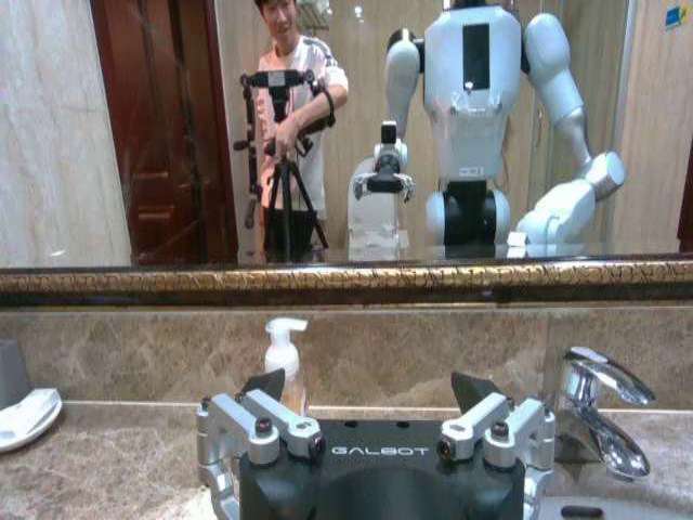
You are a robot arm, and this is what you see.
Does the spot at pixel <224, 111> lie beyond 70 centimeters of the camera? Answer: Yes.
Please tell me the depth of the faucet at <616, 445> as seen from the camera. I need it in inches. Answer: Estimated at 14.8 inches.
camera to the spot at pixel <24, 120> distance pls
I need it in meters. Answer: The depth is 0.773 meters.
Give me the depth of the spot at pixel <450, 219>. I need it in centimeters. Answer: 106.1 centimeters or so.
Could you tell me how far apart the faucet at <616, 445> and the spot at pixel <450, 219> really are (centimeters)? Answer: The distance is about 73.1 centimeters.
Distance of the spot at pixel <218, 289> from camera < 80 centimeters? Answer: Yes.
